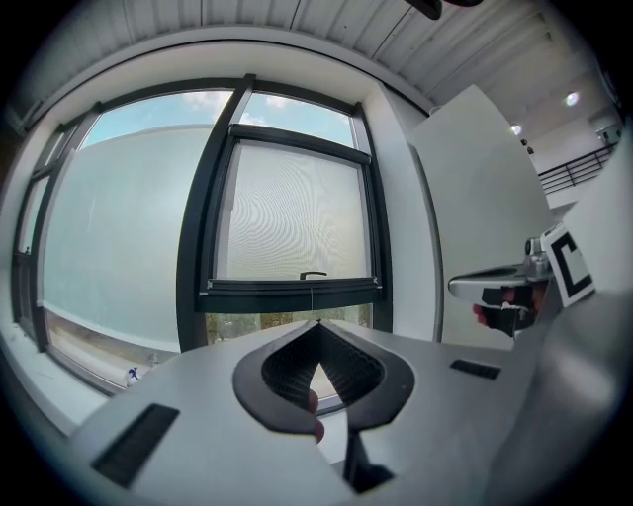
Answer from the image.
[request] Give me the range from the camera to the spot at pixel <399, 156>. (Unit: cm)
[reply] 67.8cm
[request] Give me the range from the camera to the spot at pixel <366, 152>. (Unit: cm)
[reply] 88.4cm
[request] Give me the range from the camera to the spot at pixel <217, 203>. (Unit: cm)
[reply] 53.8cm
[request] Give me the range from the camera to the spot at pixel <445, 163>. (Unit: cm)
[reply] 43.9cm
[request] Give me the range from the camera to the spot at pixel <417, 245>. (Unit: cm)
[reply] 59.9cm
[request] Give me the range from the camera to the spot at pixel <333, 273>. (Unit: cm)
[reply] 75.2cm
